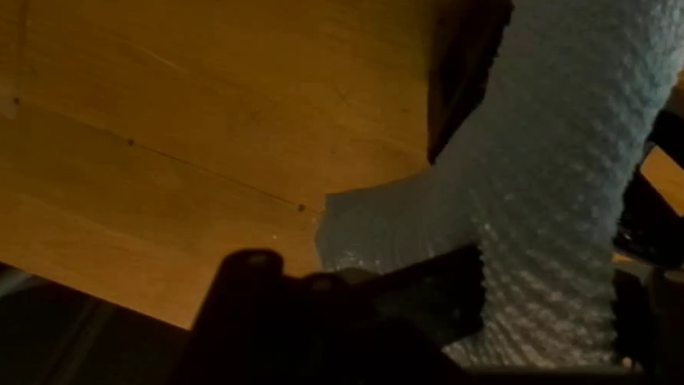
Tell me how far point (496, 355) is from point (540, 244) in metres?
0.04

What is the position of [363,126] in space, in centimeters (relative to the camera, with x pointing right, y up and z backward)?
(1.5, 4.6, -39.2)

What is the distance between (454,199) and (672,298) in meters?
0.06

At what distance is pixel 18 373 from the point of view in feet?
2.99

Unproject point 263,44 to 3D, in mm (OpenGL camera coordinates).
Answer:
(-53, 100, -378)

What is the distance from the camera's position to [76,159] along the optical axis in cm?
43.7

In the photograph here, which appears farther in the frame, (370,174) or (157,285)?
(157,285)

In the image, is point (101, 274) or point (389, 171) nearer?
point (389, 171)

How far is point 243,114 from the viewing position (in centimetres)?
40.1

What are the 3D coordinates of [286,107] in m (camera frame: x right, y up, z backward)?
(-0.039, 0.060, -0.394)

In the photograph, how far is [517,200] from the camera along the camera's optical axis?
132 millimetres

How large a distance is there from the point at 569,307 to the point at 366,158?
0.981 feet

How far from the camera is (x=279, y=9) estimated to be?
1.203 ft

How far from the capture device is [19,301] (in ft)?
3.27

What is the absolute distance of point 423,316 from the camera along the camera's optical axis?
0.403 feet

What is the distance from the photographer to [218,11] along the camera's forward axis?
0.37 meters

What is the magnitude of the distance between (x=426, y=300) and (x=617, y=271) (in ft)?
0.15

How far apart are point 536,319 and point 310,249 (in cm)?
32.4

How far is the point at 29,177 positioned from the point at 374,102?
0.28 metres

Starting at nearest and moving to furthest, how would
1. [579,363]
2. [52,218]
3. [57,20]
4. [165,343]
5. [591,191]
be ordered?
[579,363] → [591,191] → [57,20] → [52,218] → [165,343]

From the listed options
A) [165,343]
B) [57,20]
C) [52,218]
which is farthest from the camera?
[165,343]

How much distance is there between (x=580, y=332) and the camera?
0.10 m

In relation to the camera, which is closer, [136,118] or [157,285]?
[136,118]
